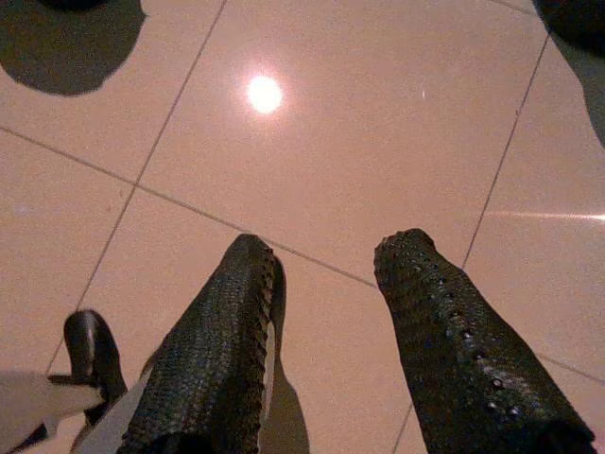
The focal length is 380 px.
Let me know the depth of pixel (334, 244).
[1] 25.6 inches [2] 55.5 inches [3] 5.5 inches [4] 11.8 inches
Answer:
[1] 25.6 inches
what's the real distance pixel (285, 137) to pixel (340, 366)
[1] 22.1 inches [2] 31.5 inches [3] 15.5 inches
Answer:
[3] 15.5 inches
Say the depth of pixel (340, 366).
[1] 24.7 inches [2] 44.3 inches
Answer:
[1] 24.7 inches
